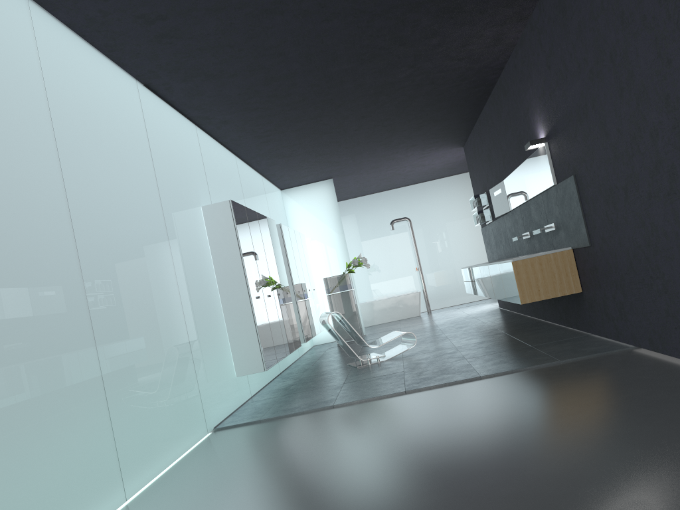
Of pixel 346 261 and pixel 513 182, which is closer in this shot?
pixel 513 182

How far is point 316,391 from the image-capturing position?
7.25 meters

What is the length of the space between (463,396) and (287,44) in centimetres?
397

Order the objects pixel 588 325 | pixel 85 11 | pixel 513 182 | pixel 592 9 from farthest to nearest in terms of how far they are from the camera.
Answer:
pixel 513 182, pixel 588 325, pixel 592 9, pixel 85 11

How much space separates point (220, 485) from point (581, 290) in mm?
4907

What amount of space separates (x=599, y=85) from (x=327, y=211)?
8973mm

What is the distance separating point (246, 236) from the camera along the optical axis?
7.89 metres

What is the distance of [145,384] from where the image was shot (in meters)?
4.92

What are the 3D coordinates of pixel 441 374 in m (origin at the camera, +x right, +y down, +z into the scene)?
(1.13, 1.19, 6.55)

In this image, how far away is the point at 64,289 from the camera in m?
4.04

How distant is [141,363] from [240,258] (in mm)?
2714

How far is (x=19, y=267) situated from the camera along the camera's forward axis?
3.60 meters

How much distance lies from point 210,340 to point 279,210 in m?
6.76

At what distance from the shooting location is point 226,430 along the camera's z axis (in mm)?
6114

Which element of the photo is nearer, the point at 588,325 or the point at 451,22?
the point at 451,22

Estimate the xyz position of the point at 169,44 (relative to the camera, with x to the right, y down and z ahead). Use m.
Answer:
(-1.63, -2.13, 5.60)

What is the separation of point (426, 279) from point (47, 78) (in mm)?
13975

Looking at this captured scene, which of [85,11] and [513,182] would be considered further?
[513,182]

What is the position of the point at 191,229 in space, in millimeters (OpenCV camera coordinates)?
(-1752, -453, 6948)

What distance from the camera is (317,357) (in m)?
11.2

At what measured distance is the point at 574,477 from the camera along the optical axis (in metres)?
2.99

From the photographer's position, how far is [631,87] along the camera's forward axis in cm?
470

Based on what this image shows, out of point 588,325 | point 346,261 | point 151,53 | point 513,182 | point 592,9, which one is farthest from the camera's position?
point 346,261
